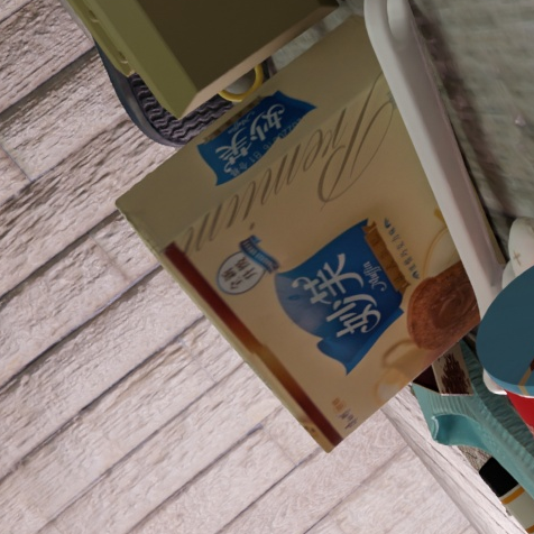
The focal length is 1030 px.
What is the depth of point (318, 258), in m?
0.527
